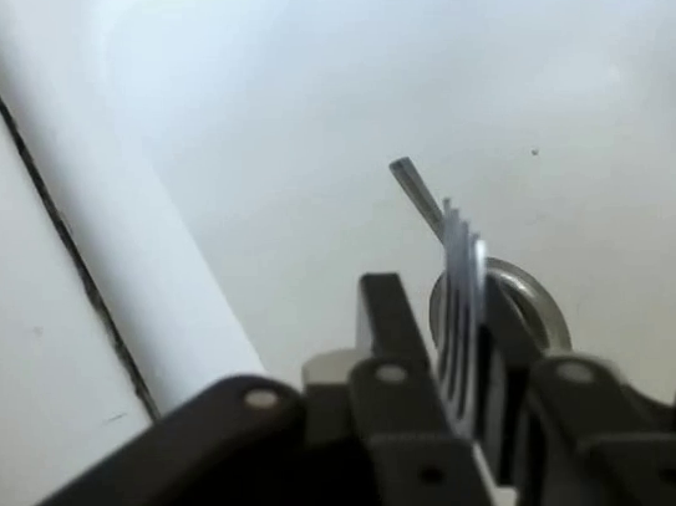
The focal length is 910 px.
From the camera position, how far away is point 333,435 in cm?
12.3

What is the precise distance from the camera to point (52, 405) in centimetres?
31.0

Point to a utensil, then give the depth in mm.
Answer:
(413, 188), 665 mm

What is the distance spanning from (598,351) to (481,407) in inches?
21.41

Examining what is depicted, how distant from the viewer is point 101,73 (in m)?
0.371

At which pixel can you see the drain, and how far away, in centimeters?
[544, 299], 67.4 centimeters

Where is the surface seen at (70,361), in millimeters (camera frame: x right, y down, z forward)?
(-95, 39, 320)

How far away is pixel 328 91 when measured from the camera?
1.936ft

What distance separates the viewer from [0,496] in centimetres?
29.0

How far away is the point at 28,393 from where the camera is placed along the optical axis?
1.013 ft

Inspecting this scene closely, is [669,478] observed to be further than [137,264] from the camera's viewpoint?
No

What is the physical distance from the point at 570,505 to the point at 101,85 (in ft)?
0.980

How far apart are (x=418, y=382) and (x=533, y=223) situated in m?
0.589

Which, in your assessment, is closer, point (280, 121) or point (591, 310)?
point (280, 121)

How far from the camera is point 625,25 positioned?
746mm

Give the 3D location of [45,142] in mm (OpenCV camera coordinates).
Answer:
(-114, -43, 346)

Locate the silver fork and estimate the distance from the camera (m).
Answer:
[463, 337], 0.166 m

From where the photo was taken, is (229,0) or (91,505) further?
(229,0)

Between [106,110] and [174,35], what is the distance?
9.7 cm

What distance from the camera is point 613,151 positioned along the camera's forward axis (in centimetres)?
75.5
